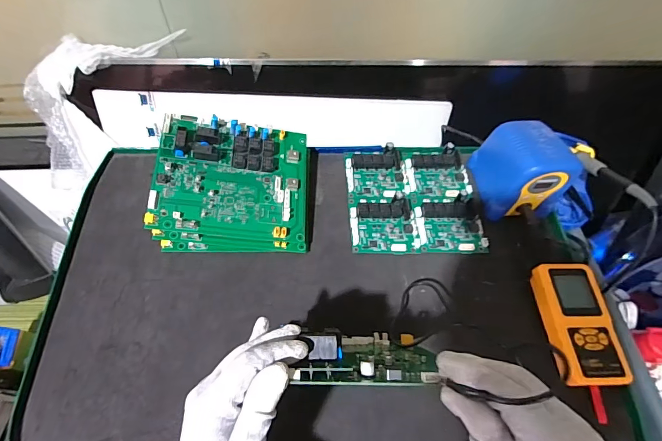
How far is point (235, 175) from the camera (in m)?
0.485
